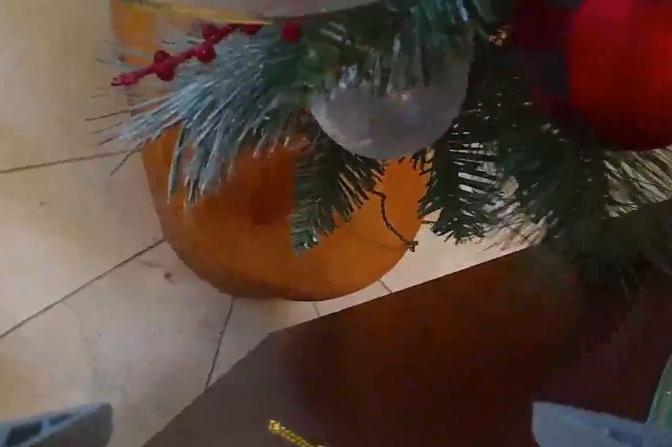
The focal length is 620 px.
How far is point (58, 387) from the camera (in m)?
0.753
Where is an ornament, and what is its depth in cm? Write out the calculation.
Pixel: (400, 121)
Opposite edges: (321, 126), (465, 96)
Size in pixels = √((465 - 321)² + (126 - 96)²) = 147 px
Actual size ≈ 7.0 cm
Distance from the camera = focal length × actual size / size in pixels = 620 × 7.0 / 147 = 29.5 cm
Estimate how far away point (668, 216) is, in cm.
25.6
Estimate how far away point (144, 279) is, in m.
0.827
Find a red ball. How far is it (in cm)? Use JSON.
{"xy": [621, 59], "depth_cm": 17.6}
